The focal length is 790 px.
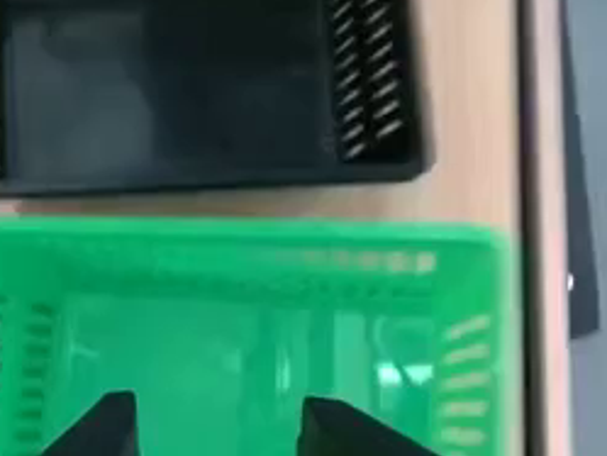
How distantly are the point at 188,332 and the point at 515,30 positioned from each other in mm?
191

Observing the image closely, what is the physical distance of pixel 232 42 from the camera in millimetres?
329

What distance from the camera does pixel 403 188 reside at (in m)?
0.336

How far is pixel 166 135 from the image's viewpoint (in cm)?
31.6

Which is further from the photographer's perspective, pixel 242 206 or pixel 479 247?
pixel 242 206

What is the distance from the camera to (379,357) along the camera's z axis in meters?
0.304

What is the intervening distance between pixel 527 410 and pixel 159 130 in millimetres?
196

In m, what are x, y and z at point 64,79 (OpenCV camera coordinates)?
(-0.095, -0.060, 0.309)

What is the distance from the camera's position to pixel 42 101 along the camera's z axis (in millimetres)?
305

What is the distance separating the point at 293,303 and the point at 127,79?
0.112 m

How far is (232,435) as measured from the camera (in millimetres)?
295

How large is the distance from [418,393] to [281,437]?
0.053 m

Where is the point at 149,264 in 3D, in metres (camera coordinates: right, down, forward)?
(-0.053, 0.012, 0.266)

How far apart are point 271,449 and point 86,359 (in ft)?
0.256

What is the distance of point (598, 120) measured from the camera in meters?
1.500

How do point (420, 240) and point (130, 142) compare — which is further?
point (130, 142)

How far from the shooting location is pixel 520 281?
36.4 centimetres

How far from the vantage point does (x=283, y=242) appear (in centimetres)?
24.7

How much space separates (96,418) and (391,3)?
225 mm

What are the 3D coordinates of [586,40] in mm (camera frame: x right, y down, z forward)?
(485, -327, 1536)
